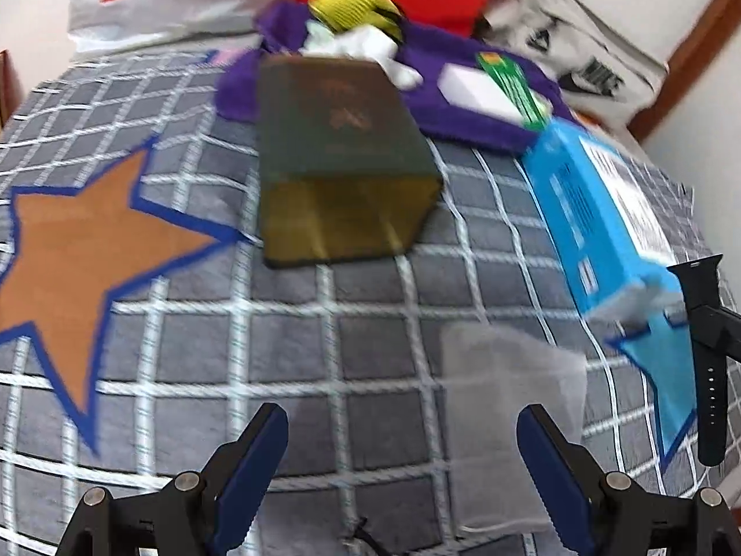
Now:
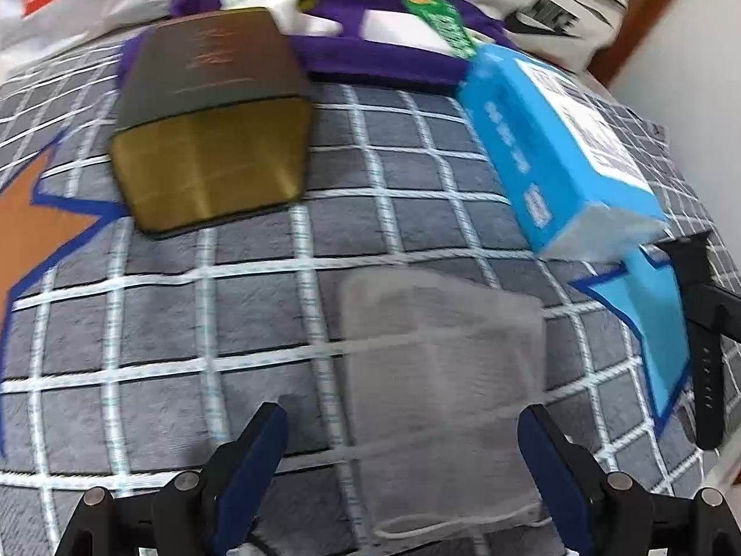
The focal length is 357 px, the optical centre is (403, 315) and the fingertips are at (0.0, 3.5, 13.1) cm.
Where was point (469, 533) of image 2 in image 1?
[523, 533]
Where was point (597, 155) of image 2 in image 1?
[639, 238]
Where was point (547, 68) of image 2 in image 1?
[602, 143]
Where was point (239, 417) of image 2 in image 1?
[359, 432]
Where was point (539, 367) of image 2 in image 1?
[580, 408]
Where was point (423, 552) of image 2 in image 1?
[490, 547]
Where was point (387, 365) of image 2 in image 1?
[474, 399]
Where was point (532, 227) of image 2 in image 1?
[581, 294]
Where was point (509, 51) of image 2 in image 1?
[573, 128]
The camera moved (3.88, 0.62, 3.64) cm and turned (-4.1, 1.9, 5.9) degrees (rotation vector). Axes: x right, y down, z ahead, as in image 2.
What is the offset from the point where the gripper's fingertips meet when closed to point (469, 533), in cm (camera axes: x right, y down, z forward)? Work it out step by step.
Same point in image 1: (523, 533)
Lens distortion: too large to triangulate
Depth ≈ 11.9 cm
Right of the camera ≈ 2.6 cm
Down from the camera ≈ 8.5 cm
Offset = (right, down, depth) - fingertips = (2.6, 8.5, 11.9) - (0.0, 3.5, 13.1) = (2.6, 5.0, -1.2) cm
Between the fingers? no
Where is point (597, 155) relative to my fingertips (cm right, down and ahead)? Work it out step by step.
Same point in image 1: (639, 238)
Lens distortion: too large to triangulate
Depth ≈ 16.1 cm
Right of the camera ≈ 10.7 cm
Down from the camera ≈ -8.8 cm
Offset = (right, down, depth) - fingertips = (10.7, -8.8, 16.1) - (0.0, 3.5, 13.1) = (10.7, -12.3, 3.0) cm
Between the fingers? no
